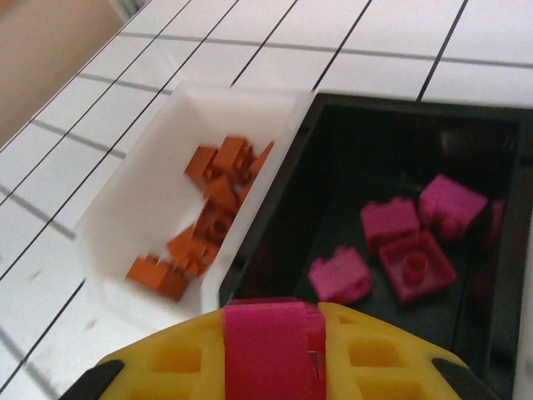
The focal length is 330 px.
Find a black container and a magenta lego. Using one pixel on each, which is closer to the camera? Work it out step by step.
Black container: at (333, 150), depth ≈ 22.8 cm
Magenta lego: at (262, 338), depth ≈ 6.2 cm
Compare the depths: 6.2 < 22.8
Closer: magenta lego
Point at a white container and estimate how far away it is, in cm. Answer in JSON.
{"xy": [142, 208], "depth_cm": 26.1}
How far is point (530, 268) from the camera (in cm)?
12.7
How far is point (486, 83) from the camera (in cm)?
27.2
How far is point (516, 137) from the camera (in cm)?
15.7
